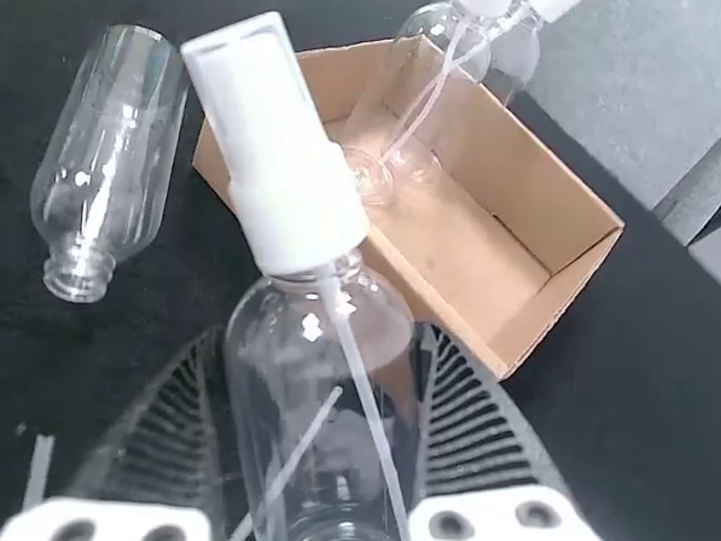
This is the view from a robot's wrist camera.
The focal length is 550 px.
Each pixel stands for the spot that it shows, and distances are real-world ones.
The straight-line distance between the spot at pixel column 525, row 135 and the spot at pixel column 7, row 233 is 24 centimeters.
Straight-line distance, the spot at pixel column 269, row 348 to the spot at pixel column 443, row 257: 18 centimeters.
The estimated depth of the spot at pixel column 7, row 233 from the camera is 19 centimeters.
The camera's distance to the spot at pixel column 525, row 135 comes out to 28 centimeters.
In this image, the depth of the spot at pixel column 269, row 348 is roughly 11 centimeters.
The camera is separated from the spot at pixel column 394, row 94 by 26 centimeters.
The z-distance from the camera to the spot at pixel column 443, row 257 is 28 centimeters.
